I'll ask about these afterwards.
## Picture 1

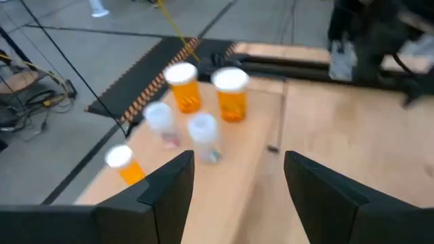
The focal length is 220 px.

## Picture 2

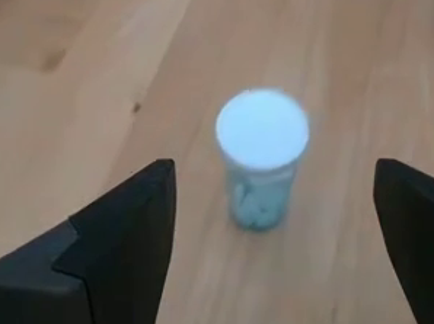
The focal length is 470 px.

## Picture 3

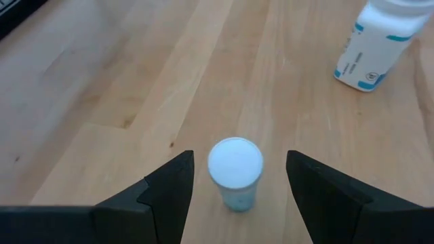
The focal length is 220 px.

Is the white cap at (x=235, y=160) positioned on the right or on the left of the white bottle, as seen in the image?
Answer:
left
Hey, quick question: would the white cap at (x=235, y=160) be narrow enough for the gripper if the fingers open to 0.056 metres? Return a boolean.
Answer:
true
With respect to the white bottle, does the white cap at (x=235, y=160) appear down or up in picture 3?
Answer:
down
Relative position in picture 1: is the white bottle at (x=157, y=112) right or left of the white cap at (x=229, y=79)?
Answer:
left
